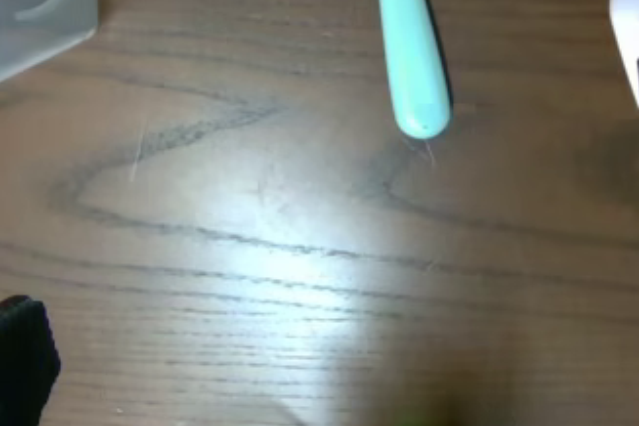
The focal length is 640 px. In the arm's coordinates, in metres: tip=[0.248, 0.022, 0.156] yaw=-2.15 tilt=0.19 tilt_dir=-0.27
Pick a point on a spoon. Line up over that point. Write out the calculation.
Spoon: pixel (419, 100)
Going straight down, the gripper lands at: (372, 109)
Offset right in the image: about 0.018 m
Offset up in the image: about 0.005 m
Image right, in the arm's axes = (cos(yaw), sin(yaw)) = (cos(-2.15), sin(-2.15)) = (-0.547, -0.837)
Image up, in the arm's axes = (-sin(yaw), cos(yaw)) = (0.837, -0.547)
Move = offset right * image right + offset up * image up = 0.018 * (-0.547, -0.837) + 0.005 * (0.837, -0.547) = (-0.006, -0.018) m
Goal = tip + move = (0.248, 0.022) + (-0.006, -0.018) = (0.242, 0.004) m
Distance to move = sqrt((-0.006)^2 + (-0.018)^2) = 0.019 m
Lined up to begin with (within 0.02 m)? 0.019 < 0.02, so yes
